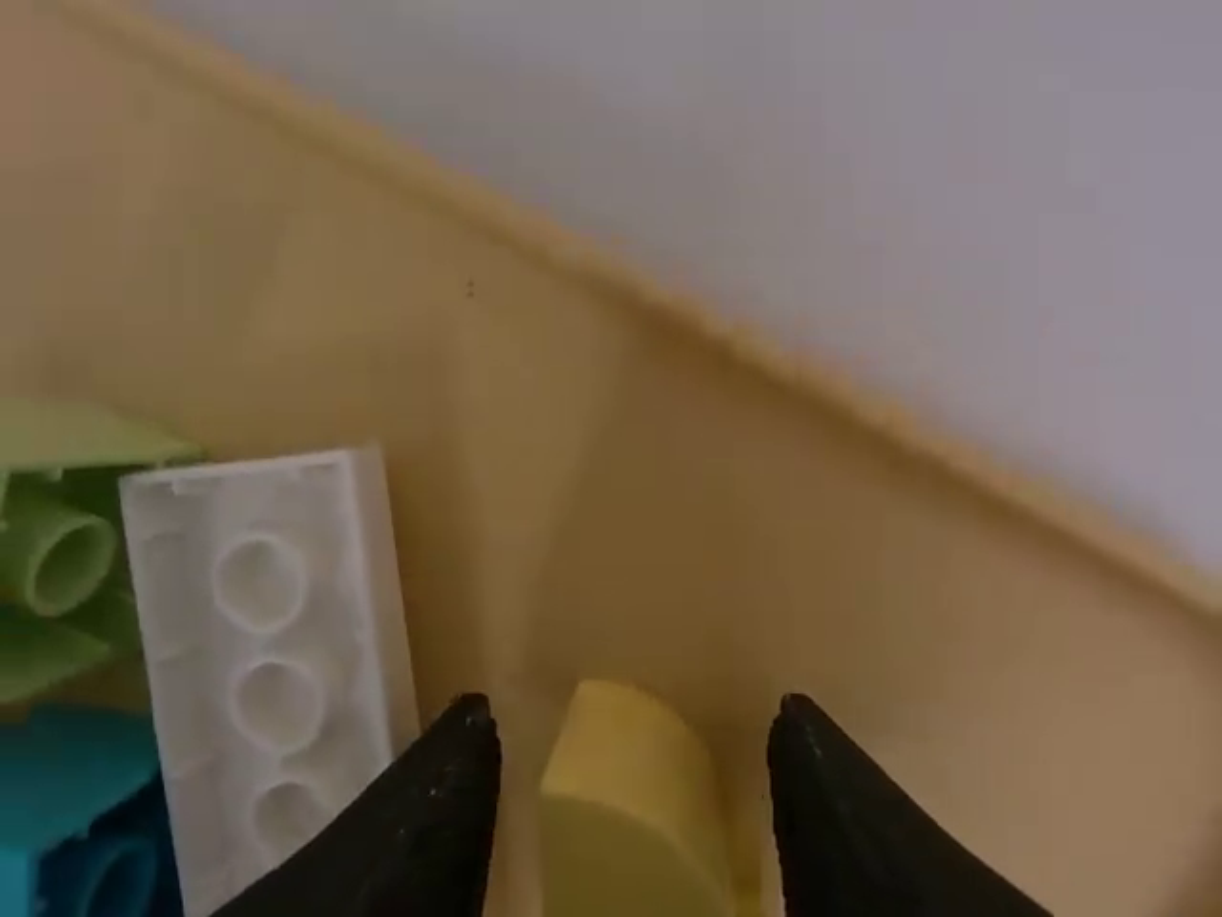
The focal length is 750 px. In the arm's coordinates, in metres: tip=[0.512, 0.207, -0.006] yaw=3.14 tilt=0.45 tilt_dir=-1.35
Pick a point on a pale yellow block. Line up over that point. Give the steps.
Pale yellow block: pixel (629, 805)
Where the gripper would land: (631, 736)
Offset right in the picture: about 0.002 m
Offset up in the picture: about 0.000 m
Picture right, in the arm's axes = (cos(yaw), sin(yaw)) = (cos(3.14), sin(3.14)) = (-1.000, 0.002)
Picture up, in the arm's axes = (-sin(yaw), cos(yaw)) = (-0.002, -1.000)
Move = offset right * picture right + offset up * picture up = 0.002 * (-1.000, 0.002) + 0.000 * (-0.002, -1.000) = (-0.002, 0.000) m
Goal = tip + move = (0.512, 0.207) + (-0.002, 0.000) = (0.510, 0.207) m
Length of the move = sqrt((-0.002)^2 + 0.000^2) = 0.002 m
Lined up before the move (within 0.02 m)? 0.002 < 0.02, so yes
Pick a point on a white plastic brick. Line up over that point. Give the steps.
White plastic brick: pixel (277, 650)
Where the gripper would land: (631, 736)
Offset right in the picture: about -0.044 m
Offset up in the picture: about 0.012 m
Picture right, in the arm's axes = (cos(yaw), sin(yaw)) = (cos(3.14), sin(3.14)) = (-1.000, 0.002)
Picture up, in the arm's axes = (-sin(yaw), cos(yaw)) = (-0.002, -1.000)
Move = offset right * picture right + offset up * picture up = -0.044 * (-1.000, 0.002) + 0.012 * (-0.002, -1.000) = (0.044, -0.012) m
Goal = tip + move = (0.512, 0.207) + (0.044, -0.012) = (0.556, 0.195) m
Length of the move = sqrt(0.044^2 + (-0.012)^2) = 0.046 m
Lined up before the move (within 0.02 m)? 0.046 >= 0.02, so no
